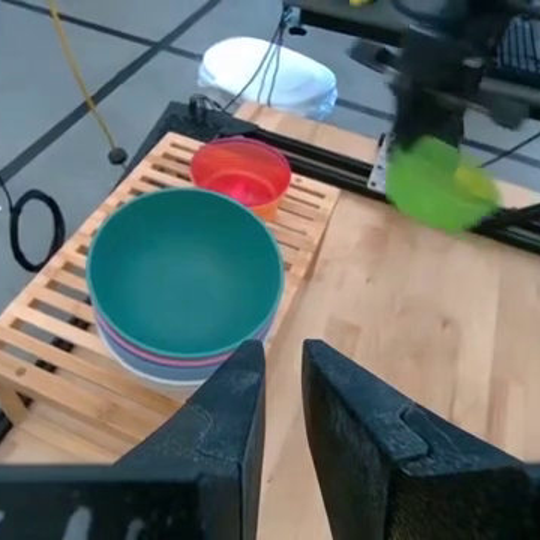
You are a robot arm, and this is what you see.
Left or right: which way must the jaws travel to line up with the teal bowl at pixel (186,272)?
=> left
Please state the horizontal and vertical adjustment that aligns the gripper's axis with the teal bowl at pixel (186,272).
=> It's 6.3 centimetres left and 8.8 centimetres down in the gripper's frame.
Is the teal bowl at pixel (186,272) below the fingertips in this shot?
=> No.
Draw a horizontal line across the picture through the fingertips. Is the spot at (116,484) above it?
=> No.
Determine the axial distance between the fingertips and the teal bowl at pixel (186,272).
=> Close to 30.4 centimetres.
